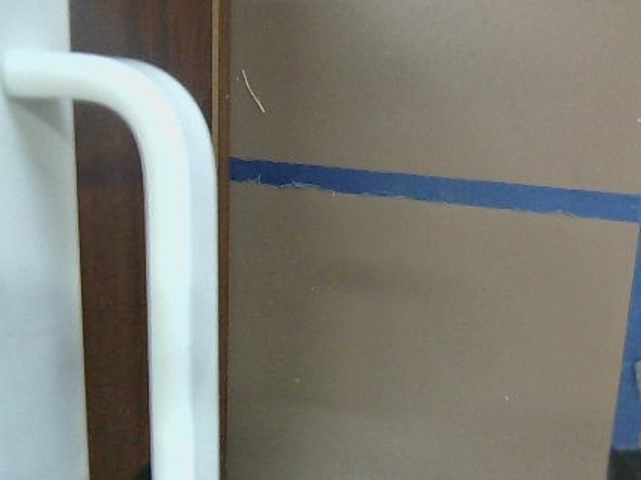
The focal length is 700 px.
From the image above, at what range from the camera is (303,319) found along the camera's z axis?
0.285 meters

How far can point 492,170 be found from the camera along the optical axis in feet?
0.835

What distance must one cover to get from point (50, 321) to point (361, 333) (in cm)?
15.6

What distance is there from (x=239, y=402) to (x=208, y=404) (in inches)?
7.34

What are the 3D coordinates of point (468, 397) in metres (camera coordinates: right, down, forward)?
(0.058, 0.062, 0.272)

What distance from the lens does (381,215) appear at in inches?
10.57

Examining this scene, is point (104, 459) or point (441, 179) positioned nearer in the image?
point (104, 459)

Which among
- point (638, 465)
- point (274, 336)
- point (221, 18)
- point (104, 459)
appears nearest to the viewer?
point (638, 465)

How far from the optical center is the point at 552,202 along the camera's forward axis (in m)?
0.250

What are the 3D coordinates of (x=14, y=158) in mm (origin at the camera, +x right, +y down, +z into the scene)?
(-56, -15, 129)

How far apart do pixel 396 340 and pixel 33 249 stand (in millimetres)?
168

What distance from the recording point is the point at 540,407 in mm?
265

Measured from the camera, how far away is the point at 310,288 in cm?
28.2

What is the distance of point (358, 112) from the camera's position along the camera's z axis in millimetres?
264

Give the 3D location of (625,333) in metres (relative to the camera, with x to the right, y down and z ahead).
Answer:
(0.111, 0.034, 0.252)

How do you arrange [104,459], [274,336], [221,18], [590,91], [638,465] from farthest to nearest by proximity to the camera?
[274,336]
[221,18]
[590,91]
[104,459]
[638,465]

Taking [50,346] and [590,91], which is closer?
[50,346]

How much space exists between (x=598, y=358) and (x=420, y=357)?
66 millimetres

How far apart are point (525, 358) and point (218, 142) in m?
0.144

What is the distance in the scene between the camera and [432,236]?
26.5 cm

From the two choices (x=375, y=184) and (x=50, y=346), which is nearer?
(x=50, y=346)

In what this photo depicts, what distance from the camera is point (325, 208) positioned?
274 millimetres

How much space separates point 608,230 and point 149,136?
0.622ft
